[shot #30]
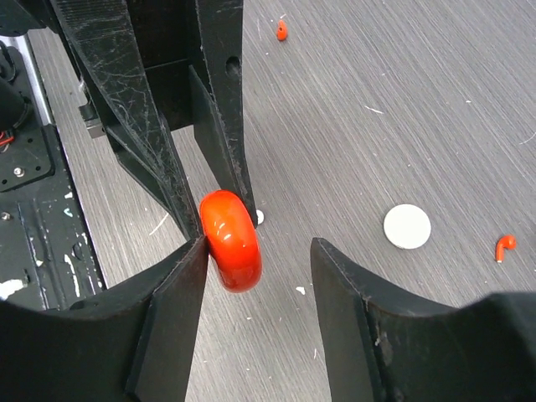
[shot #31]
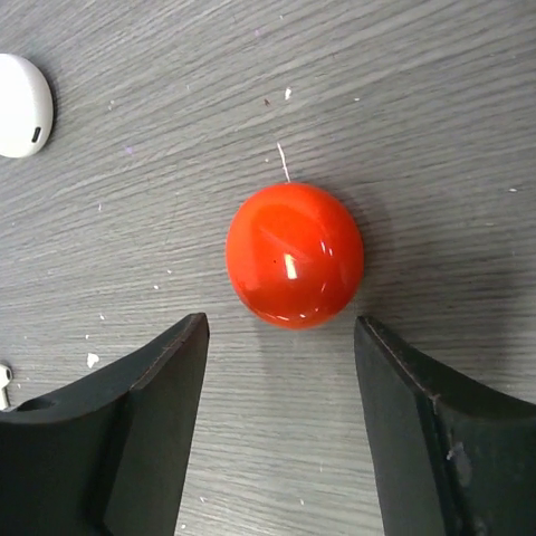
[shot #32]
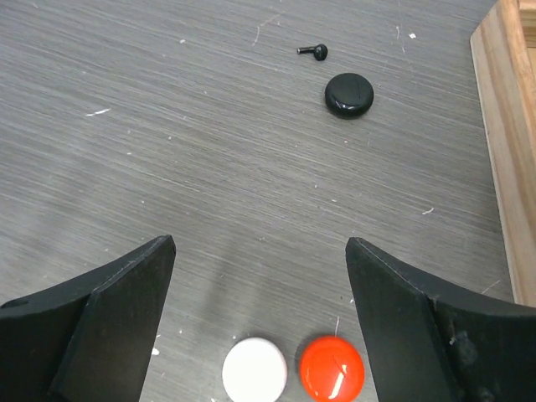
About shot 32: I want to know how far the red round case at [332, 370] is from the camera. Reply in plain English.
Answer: It's 243 millimeters away.
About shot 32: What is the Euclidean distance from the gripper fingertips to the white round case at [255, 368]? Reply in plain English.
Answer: Around 144 millimeters, I'd say.
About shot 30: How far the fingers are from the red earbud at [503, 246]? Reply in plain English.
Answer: Looks like 340 millimeters.
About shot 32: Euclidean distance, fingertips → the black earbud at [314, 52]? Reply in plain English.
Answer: About 283 millimeters.
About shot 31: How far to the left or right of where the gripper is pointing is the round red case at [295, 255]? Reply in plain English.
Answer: Estimate: 5 millimeters right.
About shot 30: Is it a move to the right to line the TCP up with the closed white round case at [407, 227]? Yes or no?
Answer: yes
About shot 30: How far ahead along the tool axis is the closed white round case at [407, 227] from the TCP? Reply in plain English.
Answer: The closed white round case at [407, 227]: 127 millimeters.
